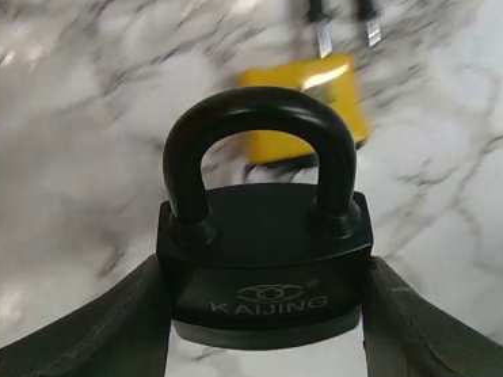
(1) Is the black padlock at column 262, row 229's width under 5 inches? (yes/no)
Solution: Yes.
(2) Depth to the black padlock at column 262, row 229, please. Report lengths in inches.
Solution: 5.2 inches.
